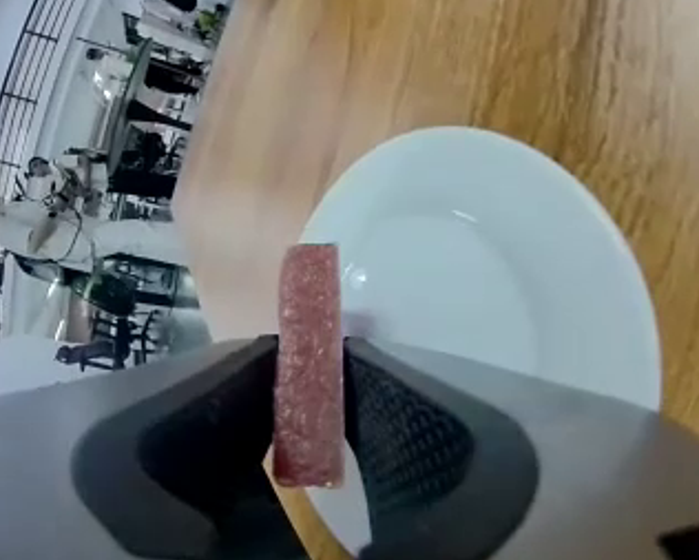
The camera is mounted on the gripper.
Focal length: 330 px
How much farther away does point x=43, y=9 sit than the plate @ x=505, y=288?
303.4 cm
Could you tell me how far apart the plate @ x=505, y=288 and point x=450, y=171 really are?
4.2 cm
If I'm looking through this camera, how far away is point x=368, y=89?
16.5 cm
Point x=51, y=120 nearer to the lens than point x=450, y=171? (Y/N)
N
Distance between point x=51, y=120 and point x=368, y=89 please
702.0 cm
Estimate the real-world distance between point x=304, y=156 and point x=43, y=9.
749.4 cm
